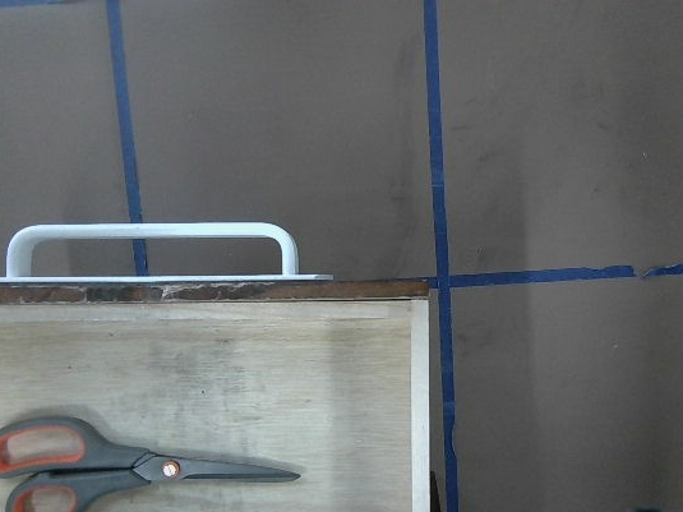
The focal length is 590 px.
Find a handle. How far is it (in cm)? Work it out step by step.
Pixel: (44, 443)
Endpoints: (63, 417), (67, 468)
Size in pixels = √((67 − 63)² + (468 − 417)²) = 51 px
Actual size ≈ 3.2 cm
Distance = focal length × actual size / size in pixels = 590 × 3.2 / 51 = 37.0 cm
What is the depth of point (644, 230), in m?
0.47
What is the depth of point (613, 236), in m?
0.47
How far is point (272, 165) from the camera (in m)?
0.47
